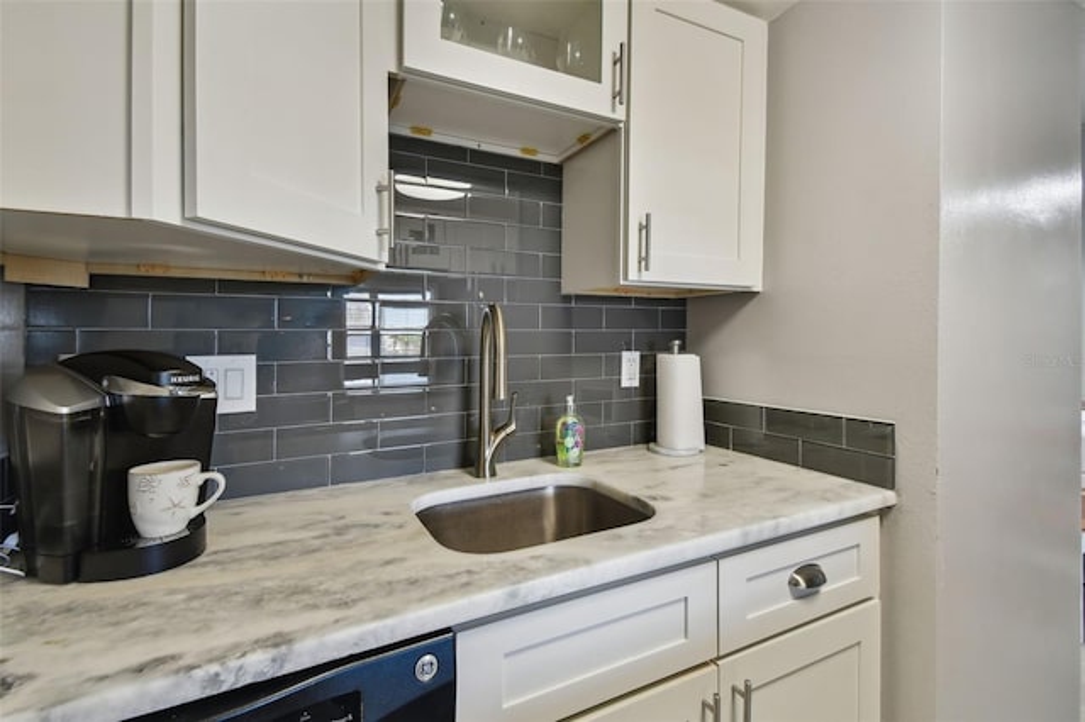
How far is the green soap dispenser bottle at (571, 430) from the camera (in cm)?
139.3
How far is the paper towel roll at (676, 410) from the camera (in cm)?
151.1
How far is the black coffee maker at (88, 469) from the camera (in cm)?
70.8
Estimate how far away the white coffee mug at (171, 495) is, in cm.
74.8
